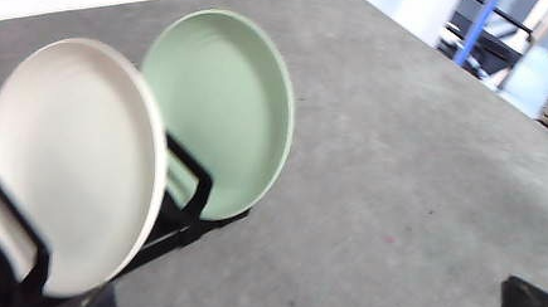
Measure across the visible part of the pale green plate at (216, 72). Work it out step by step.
Real size ≈ 19.3 cm
Opposite edges: (191, 14), (264, 192)
Size in pixels = √((264 − 191)² + (192 − 14)²) = 192 px
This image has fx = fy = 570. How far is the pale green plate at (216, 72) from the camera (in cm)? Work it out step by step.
Distance from the camera = focal length × real size / size in pixels = 570 × 19.3 / 192 = 57.3 cm
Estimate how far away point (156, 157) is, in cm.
43.0
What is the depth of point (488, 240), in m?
0.719
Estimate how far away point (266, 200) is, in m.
0.655
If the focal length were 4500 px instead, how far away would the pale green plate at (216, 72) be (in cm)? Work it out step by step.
Distance from the camera = focal length × real size / size in pixels = 4500 × 19.3 / 192 = 452.3 cm
